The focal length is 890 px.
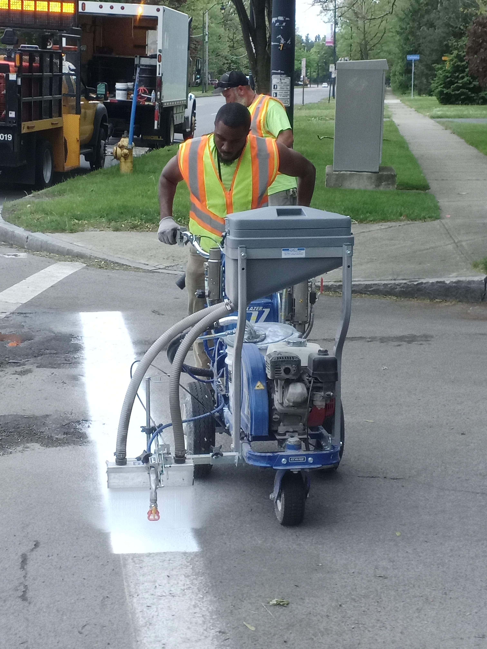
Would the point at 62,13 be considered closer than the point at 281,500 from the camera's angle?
No

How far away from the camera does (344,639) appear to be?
3.19 meters

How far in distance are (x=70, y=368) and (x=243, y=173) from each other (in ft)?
7.94

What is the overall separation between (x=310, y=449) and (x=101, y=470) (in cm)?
117

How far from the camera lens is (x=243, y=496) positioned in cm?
436

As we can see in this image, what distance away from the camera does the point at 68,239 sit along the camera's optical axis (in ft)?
35.2

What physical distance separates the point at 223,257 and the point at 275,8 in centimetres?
705

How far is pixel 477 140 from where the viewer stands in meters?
24.9

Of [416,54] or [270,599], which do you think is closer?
[270,599]

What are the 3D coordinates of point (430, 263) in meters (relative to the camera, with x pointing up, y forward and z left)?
(0.64, 9.42, -1.97)

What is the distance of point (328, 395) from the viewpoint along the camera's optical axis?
12.8 ft

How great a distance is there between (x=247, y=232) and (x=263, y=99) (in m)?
3.58

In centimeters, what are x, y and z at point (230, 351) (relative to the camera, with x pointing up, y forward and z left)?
(-13, 419, 6)

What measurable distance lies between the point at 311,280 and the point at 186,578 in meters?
1.93

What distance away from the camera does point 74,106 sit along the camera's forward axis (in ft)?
51.8

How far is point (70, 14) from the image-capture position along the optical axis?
15938 mm

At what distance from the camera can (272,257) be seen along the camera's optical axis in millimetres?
3627

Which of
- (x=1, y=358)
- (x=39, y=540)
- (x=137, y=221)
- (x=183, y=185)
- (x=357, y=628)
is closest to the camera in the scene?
(x=357, y=628)

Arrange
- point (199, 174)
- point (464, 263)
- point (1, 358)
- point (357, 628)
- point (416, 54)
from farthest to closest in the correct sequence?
point (416, 54) → point (464, 263) → point (1, 358) → point (199, 174) → point (357, 628)

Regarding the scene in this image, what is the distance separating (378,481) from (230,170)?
5.83 ft

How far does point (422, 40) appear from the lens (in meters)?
75.6

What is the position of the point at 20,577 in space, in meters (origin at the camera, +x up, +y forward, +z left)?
(-1.01, 3.56, 0.89)
